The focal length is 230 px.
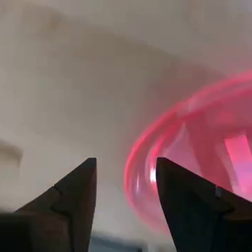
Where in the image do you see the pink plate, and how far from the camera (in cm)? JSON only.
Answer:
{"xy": [229, 154], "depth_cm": 15.5}

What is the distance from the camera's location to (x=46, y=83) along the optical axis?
126 mm

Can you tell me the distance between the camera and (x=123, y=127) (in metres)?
0.146

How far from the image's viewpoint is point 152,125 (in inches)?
5.67

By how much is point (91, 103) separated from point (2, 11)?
0.212ft

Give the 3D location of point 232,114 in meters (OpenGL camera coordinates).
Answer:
(0.060, 0.007, -0.135)

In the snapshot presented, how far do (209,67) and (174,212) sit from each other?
2.94 inches

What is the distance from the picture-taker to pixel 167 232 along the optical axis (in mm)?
233

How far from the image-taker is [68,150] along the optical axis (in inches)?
6.34

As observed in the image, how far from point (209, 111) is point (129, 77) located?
0.164 ft

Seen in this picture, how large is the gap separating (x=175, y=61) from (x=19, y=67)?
8.4cm

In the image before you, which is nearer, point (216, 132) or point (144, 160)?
point (216, 132)

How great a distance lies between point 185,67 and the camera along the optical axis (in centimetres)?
12.0

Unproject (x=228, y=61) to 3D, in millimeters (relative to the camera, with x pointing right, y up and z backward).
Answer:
(51, 32, -118)

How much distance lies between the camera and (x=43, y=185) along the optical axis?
18.9 centimetres

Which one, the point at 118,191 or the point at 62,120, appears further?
the point at 118,191

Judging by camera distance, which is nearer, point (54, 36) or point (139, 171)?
point (54, 36)

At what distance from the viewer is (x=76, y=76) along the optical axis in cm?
12.3
